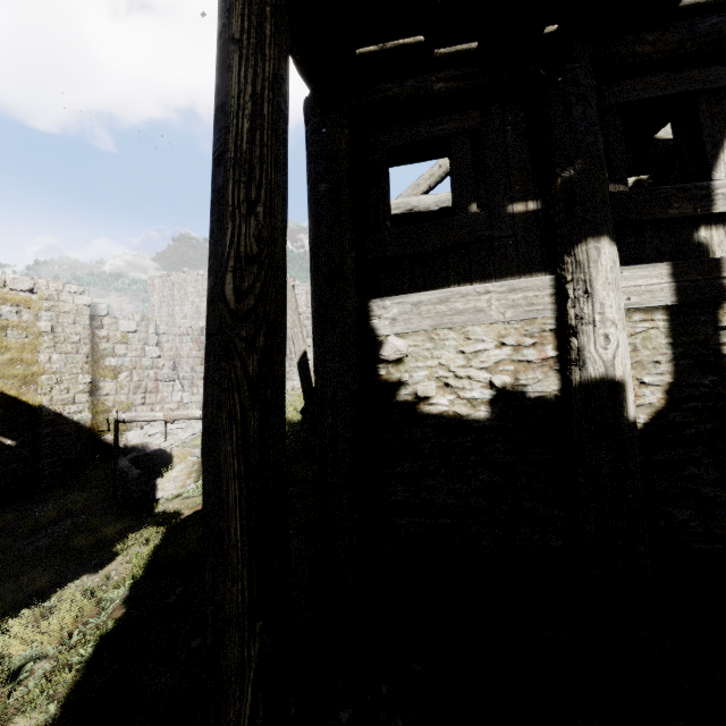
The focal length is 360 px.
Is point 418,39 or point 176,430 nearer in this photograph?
point 418,39

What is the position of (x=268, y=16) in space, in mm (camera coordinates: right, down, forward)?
(-524, -1919, 2010)

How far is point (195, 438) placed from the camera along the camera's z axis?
14.3 metres

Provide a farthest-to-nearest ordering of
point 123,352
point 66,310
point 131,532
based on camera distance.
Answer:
point 123,352 → point 66,310 → point 131,532

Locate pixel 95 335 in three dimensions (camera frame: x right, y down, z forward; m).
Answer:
(-9.50, -0.99, 12.91)

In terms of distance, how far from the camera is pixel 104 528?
7.23 metres

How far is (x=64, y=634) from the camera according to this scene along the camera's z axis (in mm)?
4133

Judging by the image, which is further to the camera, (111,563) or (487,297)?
(111,563)

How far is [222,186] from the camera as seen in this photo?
191 centimetres

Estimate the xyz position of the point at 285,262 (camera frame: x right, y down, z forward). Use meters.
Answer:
(-0.44, -0.57, 2.08)

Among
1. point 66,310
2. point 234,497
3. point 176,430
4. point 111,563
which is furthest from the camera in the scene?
point 176,430

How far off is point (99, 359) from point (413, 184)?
12.2 meters

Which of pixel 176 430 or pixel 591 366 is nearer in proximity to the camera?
pixel 591 366

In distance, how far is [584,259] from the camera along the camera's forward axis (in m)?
3.37

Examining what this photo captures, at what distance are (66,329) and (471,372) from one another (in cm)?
1360

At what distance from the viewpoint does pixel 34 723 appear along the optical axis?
3057mm

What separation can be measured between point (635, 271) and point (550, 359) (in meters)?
1.16

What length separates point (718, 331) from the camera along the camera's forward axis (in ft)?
11.4

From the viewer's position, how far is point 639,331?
140 inches

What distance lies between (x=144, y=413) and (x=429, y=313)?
8.34 meters

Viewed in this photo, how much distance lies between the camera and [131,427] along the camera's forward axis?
46.0ft

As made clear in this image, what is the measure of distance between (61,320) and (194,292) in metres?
21.4

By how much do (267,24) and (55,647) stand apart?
6.13 m
